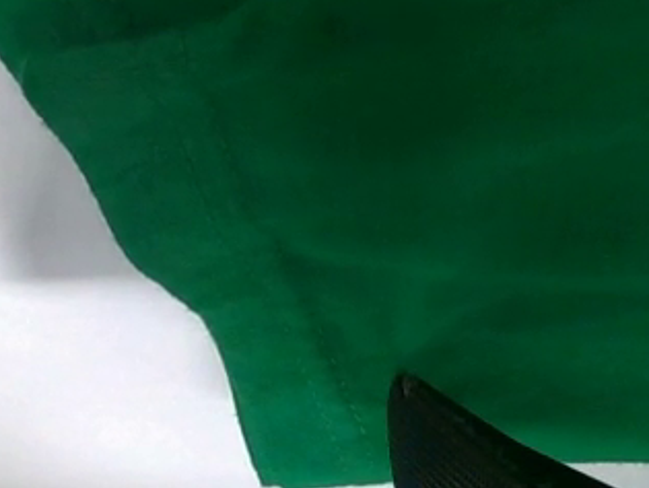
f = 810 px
deeper of the spot at pixel [390, 58] and the spot at pixel [25, 279]	spot at pixel [25, 279]
the spot at pixel [237, 73] depth (cm)	10.9
real distance the spot at pixel [87, 83] to the spot at pixel [237, 73] (cm)	2.3
farther of the spot at pixel [87, 83] and the spot at pixel [291, 326]	spot at pixel [291, 326]
the spot at pixel [194, 274] distance to camera (cm)	14.3
